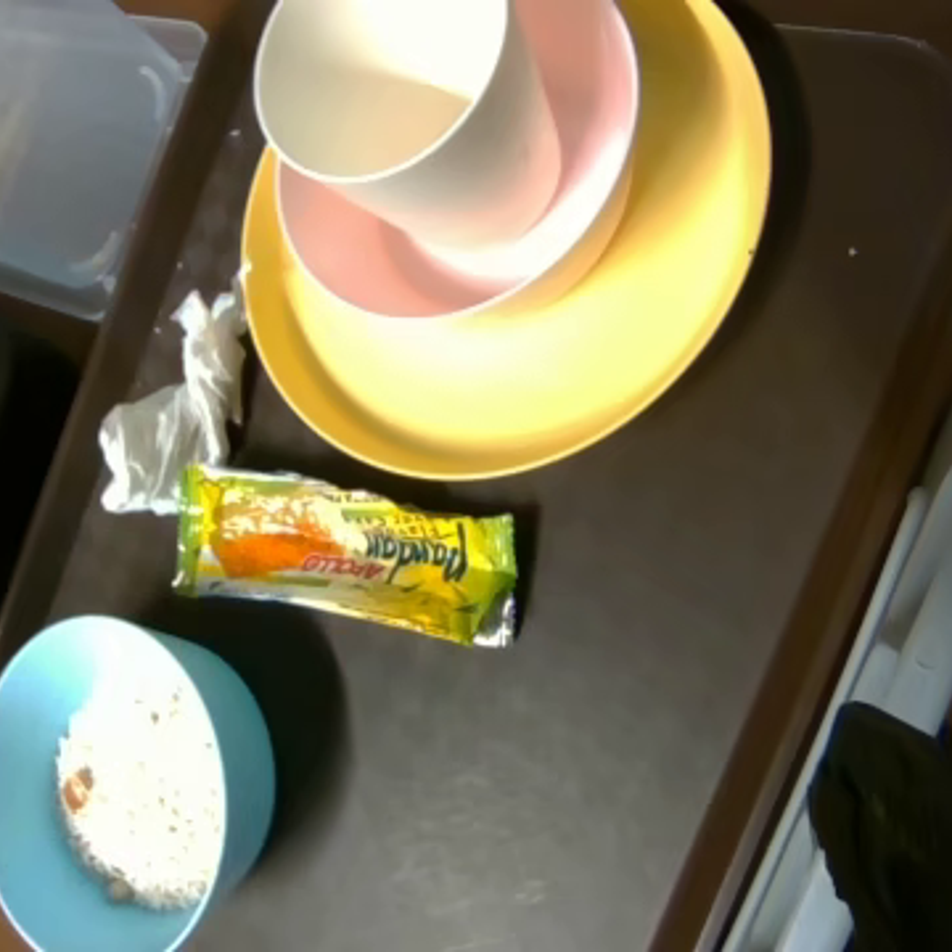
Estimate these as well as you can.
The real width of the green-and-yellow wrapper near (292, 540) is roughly 4.1 centimeters.
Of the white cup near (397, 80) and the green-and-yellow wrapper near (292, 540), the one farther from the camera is the green-and-yellow wrapper.
